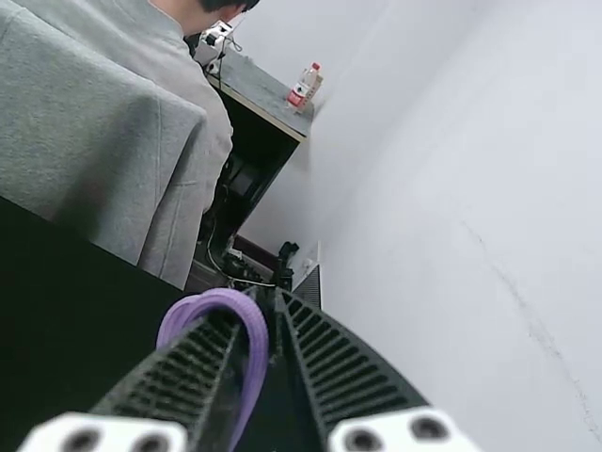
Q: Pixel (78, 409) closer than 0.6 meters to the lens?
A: Yes
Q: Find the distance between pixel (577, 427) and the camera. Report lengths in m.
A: 0.499 meters
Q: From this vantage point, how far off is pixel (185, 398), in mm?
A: 87 millimeters
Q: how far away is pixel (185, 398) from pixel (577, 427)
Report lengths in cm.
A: 58.2 centimeters
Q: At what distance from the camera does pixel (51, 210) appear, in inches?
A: 27.2 inches
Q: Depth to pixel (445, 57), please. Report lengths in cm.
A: 150.9 centimeters
